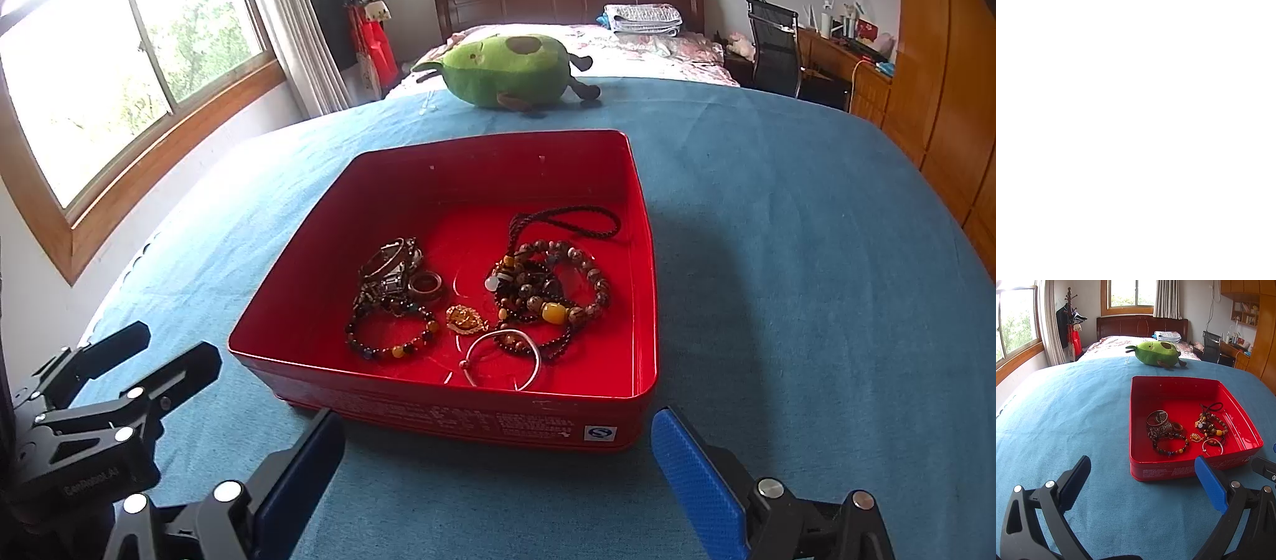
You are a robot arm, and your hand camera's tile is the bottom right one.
[request] Next: the green avocado plush seen at x=1156, y=353 or the gold pendant seen at x=1196, y=437, which is closer to the camera?
[reply] the gold pendant
[request] Guess how far the red tin box seen at x=1248, y=450 is from the lens. Answer in millimeters.
[reply] approx. 155 mm
[request] Give an estimate of the distance between the blue cloth seen at x=1056, y=420 and the green avocado plush seen at x=1156, y=353. Answer in millimeters.
[reply] approx. 427 mm
[request] What depth does the camera see the blue cloth seen at x=1056, y=420 at? Answer in millimeters.
[reply] approx. 309 mm
